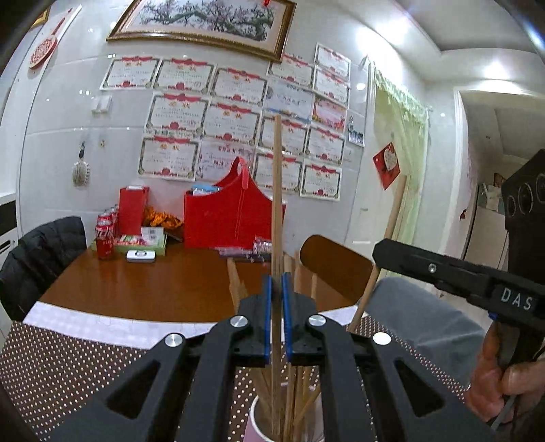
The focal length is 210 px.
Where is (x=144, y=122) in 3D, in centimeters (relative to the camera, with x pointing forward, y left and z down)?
(71.3, 57.3, -46.6)

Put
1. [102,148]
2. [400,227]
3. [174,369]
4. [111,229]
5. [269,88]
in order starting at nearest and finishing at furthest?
1. [174,369]
2. [111,229]
3. [102,148]
4. [269,88]
5. [400,227]

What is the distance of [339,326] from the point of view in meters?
0.074

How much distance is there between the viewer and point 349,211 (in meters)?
1.317

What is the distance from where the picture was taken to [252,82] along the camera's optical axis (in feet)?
2.801

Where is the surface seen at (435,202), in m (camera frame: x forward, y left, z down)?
(1.644, -1.619, -0.250)

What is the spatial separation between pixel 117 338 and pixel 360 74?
5.734 feet

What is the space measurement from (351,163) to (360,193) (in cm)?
22.8

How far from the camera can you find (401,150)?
4.809 ft

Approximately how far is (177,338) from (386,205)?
1.871 m

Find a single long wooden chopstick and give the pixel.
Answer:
[277,190]

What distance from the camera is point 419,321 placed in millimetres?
440

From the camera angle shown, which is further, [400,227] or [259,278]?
[400,227]

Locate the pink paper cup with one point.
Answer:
(254, 425)

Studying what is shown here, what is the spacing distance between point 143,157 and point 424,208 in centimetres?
234.3

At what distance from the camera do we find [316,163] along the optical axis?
1.120 metres

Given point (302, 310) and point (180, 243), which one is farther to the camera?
point (180, 243)

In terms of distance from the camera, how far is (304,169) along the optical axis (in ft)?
3.602

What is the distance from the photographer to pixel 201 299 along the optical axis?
0.459 m
